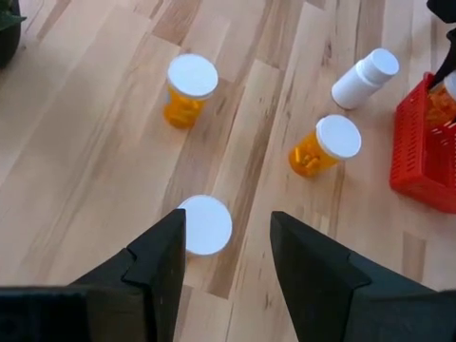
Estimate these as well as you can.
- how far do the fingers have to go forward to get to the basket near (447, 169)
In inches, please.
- Something like 11.0 in.
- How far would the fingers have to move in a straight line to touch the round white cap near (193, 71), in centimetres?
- Around 19.8 cm to the round white cap near (193, 71).
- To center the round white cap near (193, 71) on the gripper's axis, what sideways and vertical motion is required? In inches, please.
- In the end effector's frame, pointing the fingers straight at the round white cap near (193, 71) calls for a shift of 0.8 in to the left and 1.9 in up.
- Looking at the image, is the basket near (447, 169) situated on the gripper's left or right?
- Right for the basket near (447, 169).
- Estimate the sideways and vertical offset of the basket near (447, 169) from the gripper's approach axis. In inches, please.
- The alignment correction needed for the basket near (447, 169) in gripper coordinates is 12.0 in to the right and 2.9 in down.
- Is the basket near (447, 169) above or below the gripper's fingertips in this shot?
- The basket near (447, 169) appears above the gripper's fingertips in the shot.
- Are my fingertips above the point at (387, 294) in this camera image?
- Yes.
